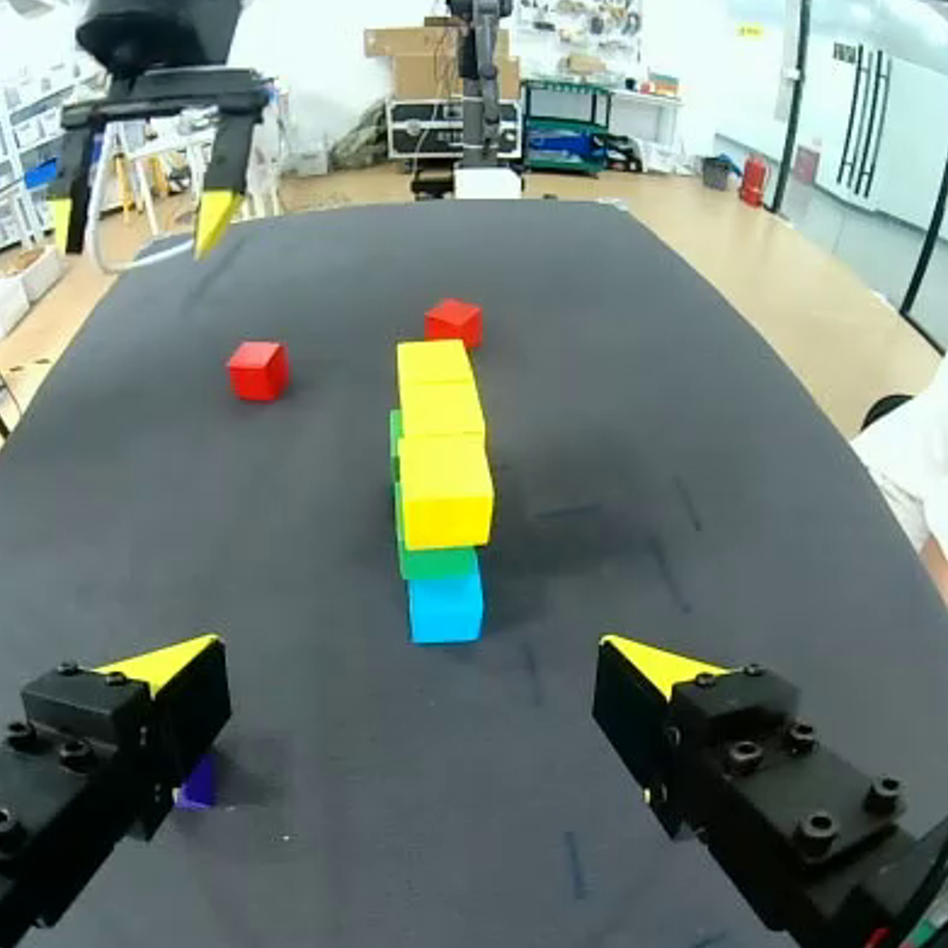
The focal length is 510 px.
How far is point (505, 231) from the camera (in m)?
0.539
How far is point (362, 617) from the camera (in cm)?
23.0
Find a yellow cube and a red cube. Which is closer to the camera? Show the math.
Yellow cube: pixel (444, 471), depth ~ 17.4 cm
Red cube: pixel (454, 318), depth ~ 35.7 cm
Compare the depths: 17.4 < 35.7
Closer: yellow cube
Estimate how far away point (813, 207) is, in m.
2.782
